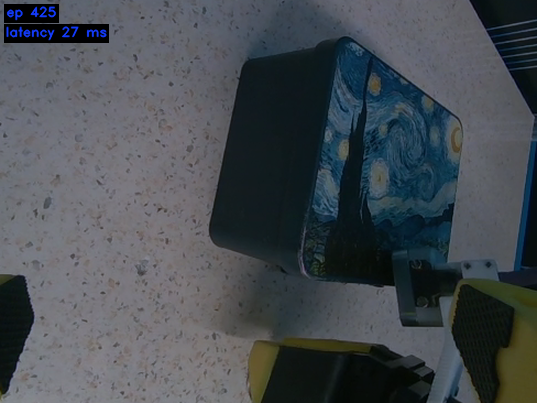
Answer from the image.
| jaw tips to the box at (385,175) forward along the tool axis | 15.3 cm |
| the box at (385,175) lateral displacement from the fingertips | right 8.9 cm |
